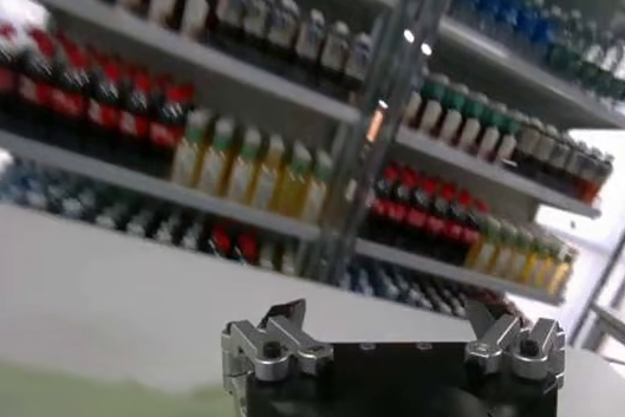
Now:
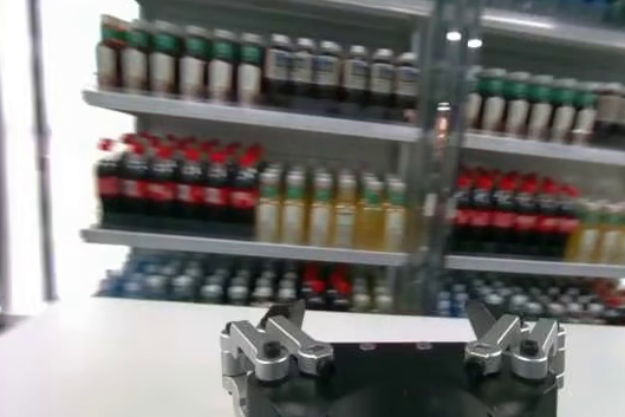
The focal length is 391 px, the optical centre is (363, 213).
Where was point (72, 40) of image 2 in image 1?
out of view
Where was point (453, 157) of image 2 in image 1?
[383, 148]
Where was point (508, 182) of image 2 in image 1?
[429, 185]
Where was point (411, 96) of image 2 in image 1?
[358, 78]
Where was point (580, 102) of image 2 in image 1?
[507, 128]
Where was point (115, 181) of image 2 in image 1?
[10, 76]
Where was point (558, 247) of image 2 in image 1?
[459, 254]
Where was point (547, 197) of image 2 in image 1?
[460, 207]
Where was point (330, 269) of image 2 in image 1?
[240, 229]
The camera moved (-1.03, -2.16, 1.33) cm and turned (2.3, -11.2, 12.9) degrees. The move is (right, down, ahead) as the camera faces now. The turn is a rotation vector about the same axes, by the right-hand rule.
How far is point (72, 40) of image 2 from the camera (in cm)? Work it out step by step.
Same point in image 1: out of view, so can't triangulate
Estimated depth ≈ 147.5 cm
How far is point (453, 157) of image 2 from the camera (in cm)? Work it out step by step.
Same point in image 1: (383, 148)
Lens distortion: small
Without the rotation = (383, 148) rotated by (-2.3, 11.2, -12.9) degrees = (447, 151)
Shift in x = 447 - 453 = -6 px, too small to triangulate
Estimated depth ≈ 98.7 cm
